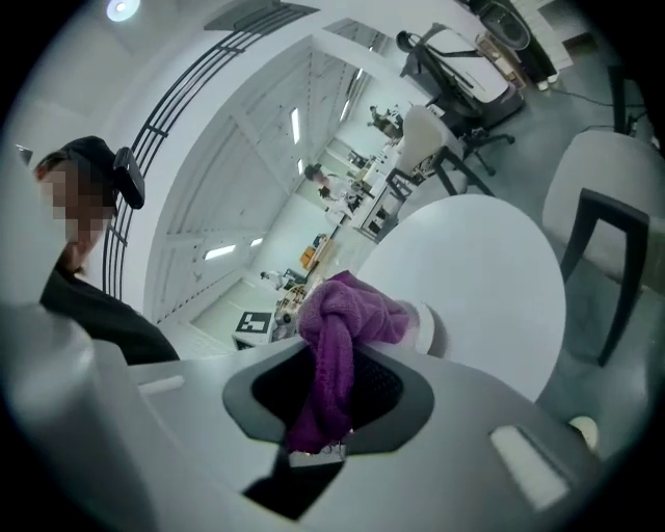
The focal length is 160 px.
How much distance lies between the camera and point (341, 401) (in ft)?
0.25

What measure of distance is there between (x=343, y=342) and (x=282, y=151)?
14.125ft

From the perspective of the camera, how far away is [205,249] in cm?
270.7

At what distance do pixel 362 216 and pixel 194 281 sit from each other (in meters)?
3.67

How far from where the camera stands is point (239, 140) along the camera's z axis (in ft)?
6.12

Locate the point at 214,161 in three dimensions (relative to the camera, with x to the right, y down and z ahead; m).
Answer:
(-1.634, -1.351, 1.682)

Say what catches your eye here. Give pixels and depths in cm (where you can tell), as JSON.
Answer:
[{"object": "mug", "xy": [424, 328]}, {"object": "cloth", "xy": [339, 344], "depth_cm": 8.2}]

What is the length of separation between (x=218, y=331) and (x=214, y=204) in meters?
2.68

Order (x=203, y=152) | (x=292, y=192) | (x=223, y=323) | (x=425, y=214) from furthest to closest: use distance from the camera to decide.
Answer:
(x=292, y=192)
(x=223, y=323)
(x=203, y=152)
(x=425, y=214)

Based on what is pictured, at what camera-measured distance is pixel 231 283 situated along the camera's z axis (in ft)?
14.64

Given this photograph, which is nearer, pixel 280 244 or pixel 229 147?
pixel 229 147

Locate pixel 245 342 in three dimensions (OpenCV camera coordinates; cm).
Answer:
(-12.6, 12.2, 19.8)

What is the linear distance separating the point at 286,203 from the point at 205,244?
313.0cm

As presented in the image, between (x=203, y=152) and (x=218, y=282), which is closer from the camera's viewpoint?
(x=203, y=152)

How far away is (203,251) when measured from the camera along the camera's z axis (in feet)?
8.73

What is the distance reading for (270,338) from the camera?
0.21m

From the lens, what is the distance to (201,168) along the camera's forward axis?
5.028ft

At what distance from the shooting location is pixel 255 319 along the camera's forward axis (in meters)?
0.24
